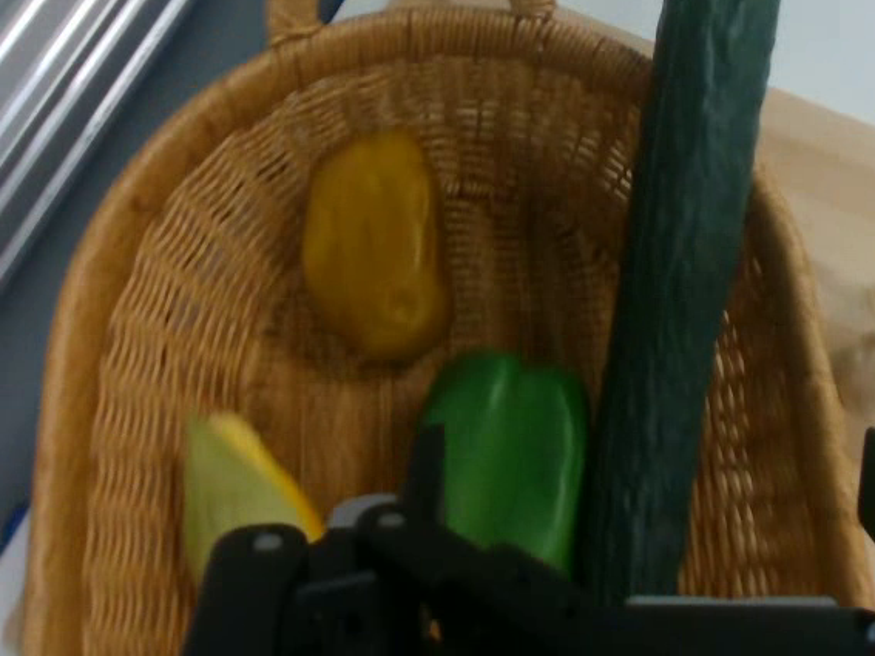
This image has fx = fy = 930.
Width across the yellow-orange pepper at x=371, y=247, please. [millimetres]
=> 53
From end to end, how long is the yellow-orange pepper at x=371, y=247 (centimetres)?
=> 8.8
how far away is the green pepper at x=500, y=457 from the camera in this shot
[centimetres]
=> 31.1
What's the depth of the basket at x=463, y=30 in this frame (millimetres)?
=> 360
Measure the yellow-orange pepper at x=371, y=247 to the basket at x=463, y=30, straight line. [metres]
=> 0.092
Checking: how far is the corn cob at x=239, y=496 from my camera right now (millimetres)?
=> 323
